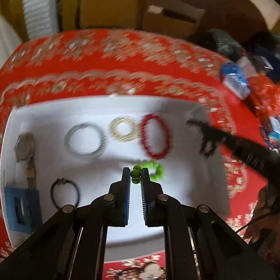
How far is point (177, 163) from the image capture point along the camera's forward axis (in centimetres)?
20.2

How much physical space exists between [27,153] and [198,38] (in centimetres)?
99.4

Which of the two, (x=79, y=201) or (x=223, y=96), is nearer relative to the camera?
(x=79, y=201)

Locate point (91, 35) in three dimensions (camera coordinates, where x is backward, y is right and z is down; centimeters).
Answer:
(-29.0, -14.3, -32.1)

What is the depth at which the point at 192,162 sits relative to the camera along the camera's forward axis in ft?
0.69

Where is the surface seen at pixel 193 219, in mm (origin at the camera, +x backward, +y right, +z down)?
(-65, 33, 47)

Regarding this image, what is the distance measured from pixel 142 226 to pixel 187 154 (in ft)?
0.44

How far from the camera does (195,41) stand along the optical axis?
0.65 metres

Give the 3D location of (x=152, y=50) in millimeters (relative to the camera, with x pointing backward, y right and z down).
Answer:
(-312, 38, -253)

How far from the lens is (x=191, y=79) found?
0.30 m

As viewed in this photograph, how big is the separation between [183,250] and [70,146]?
0.582ft

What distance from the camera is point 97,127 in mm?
188

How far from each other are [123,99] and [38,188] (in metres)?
0.18

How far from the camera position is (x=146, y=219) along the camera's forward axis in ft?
0.22

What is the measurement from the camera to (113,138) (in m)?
0.19

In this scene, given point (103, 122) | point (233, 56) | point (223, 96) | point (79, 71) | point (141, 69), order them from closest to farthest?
point (103, 122) → point (79, 71) → point (141, 69) → point (223, 96) → point (233, 56)

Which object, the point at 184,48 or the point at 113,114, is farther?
the point at 184,48

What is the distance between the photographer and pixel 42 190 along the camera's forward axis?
0.448ft

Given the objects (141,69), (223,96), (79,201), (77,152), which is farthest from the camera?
(223,96)

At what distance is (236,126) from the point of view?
0.944 feet

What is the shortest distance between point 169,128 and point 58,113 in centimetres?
17.9

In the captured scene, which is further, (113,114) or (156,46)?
(156,46)

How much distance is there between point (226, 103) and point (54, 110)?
40.6 centimetres
